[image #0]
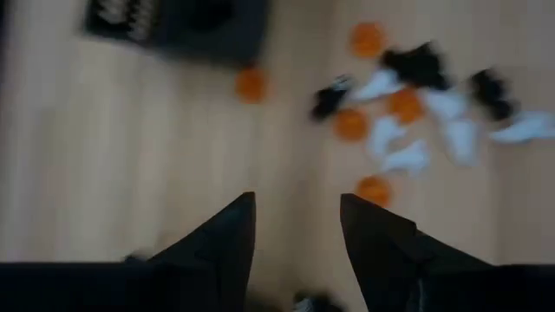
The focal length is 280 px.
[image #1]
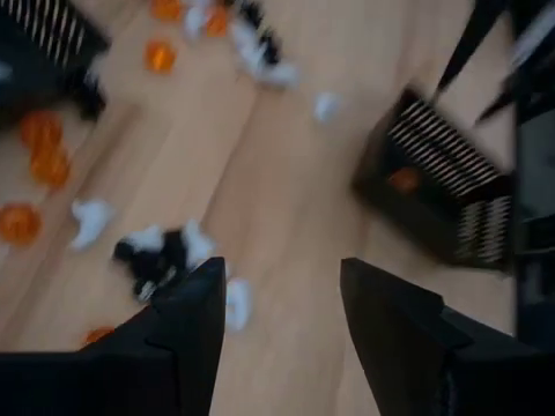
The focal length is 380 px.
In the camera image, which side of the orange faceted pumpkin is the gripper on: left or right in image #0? Left
